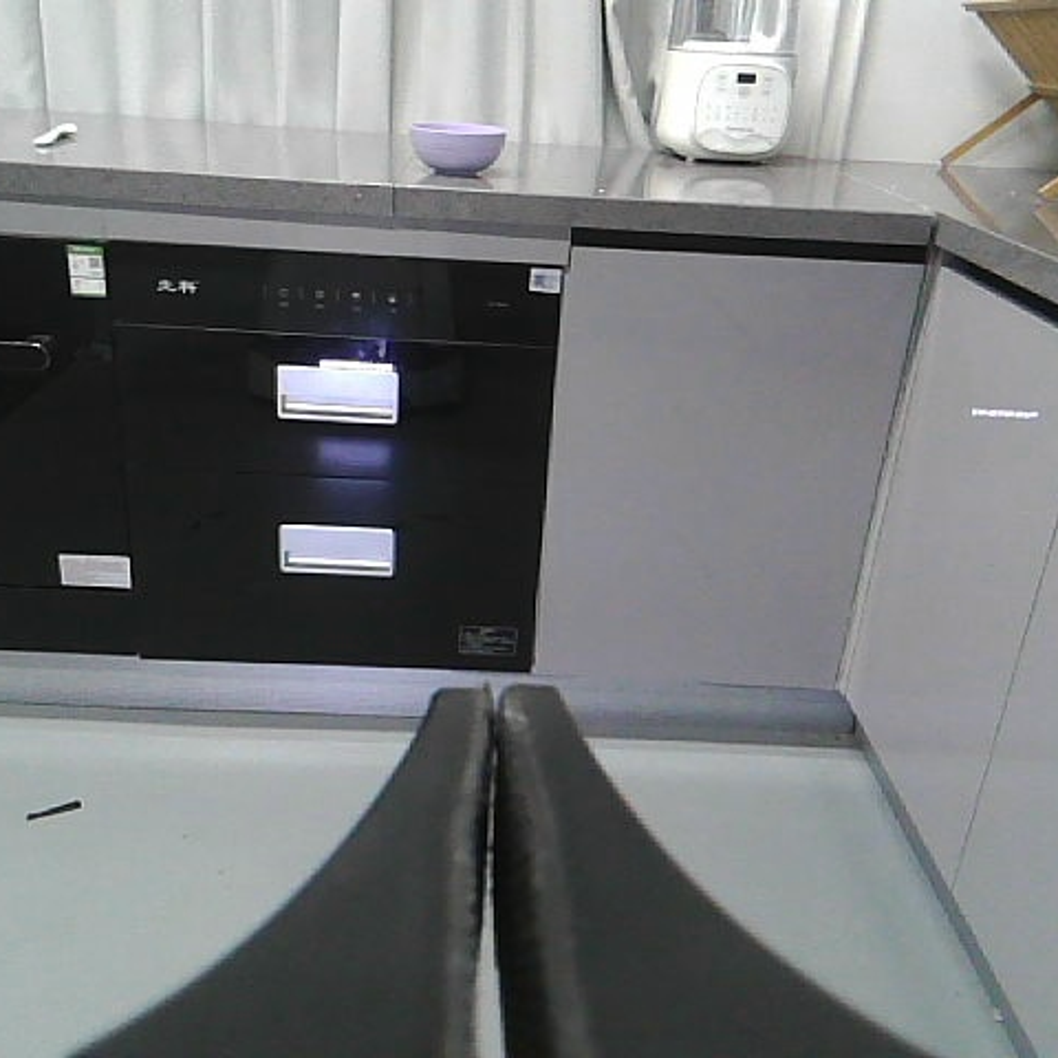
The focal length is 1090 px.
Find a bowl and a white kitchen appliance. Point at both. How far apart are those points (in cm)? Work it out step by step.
Bowl: pixel (459, 148), depth ≈ 141.5 cm
White kitchen appliance: pixel (724, 104), depth ≈ 170.9 cm
Offset across the image ≈ 43.2 cm
Depth offset = 170.9 - 141.5 = 29.4 cm
Distance = √(offset across the image² + depth offset²) = √(43.2² + 29.4²) = 52.3 cm
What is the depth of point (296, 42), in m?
1.865
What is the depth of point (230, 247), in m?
1.388
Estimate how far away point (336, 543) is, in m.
1.564
